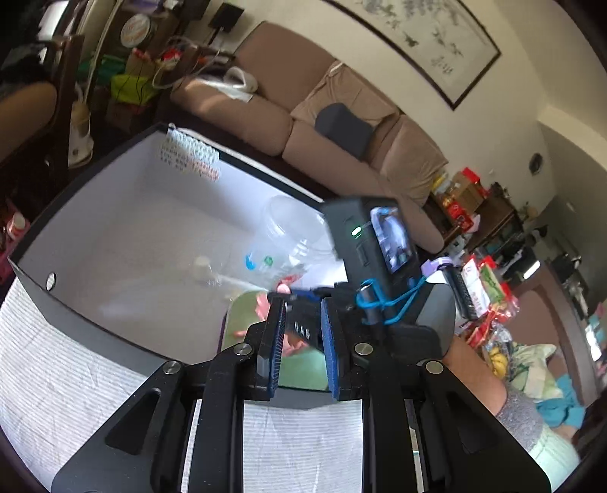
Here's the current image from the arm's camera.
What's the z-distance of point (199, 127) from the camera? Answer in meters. roughly 0.895 meters
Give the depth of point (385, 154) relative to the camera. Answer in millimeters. roughly 1555 millimeters
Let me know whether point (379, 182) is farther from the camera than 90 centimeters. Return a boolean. true
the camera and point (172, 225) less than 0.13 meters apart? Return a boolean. false
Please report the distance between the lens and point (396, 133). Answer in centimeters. roughly 148.6 centimeters
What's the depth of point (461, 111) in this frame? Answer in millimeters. roughly 1513 millimeters
